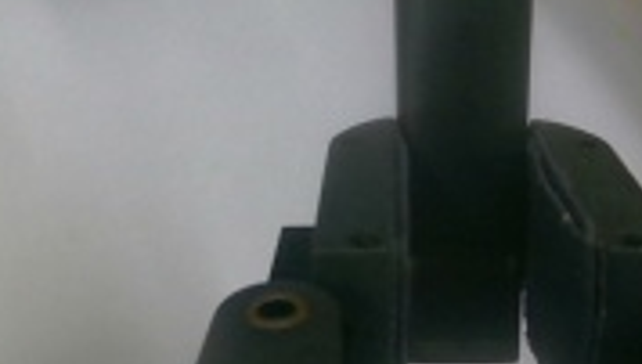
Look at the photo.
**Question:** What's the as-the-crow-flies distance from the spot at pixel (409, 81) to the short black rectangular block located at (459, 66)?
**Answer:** Roughly 0.3 in.

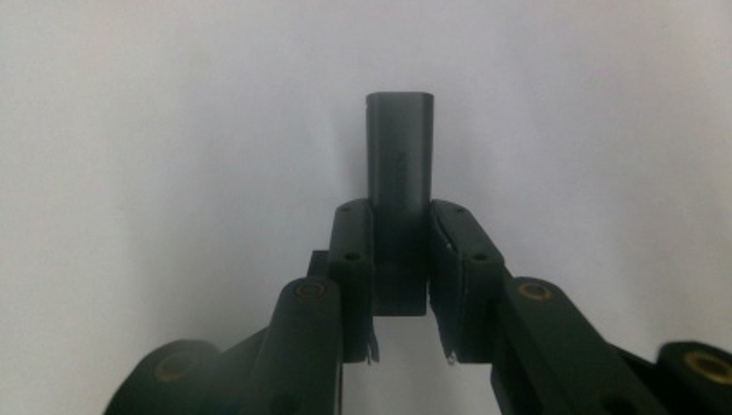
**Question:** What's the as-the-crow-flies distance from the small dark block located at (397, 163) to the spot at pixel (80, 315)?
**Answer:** Roughly 5.2 in.

